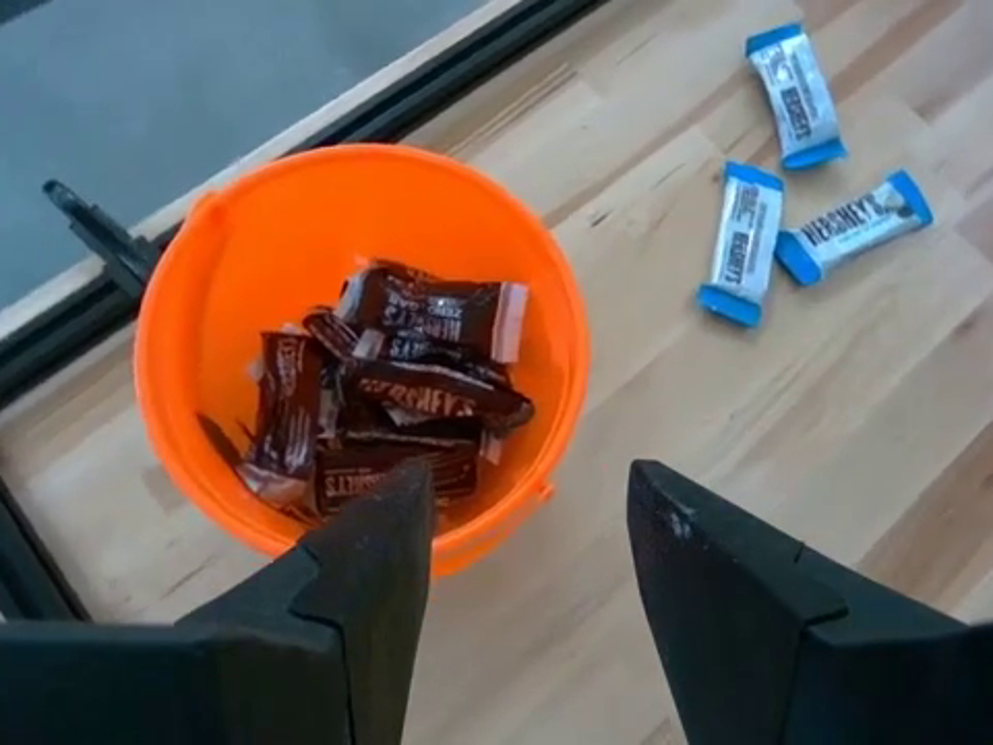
Is the candy bar at (x=888, y=214) located at the right of the gripper, in this picture? (Y/N) -> Y
Align with the orange cup: left or right? -> Left, judging by the image.
how far is the orange cup off the gripper line vertically in the hand cam -> A correction of 3.0 cm up.
How far forward, along the gripper's axis, is the candy bar at (x=888, y=214) from the tips of the jaws? -> Estimated 27.7 cm.
How far must the jaws travel forward to reach the level of the orange cup? -> The orange cup: 16.9 cm.
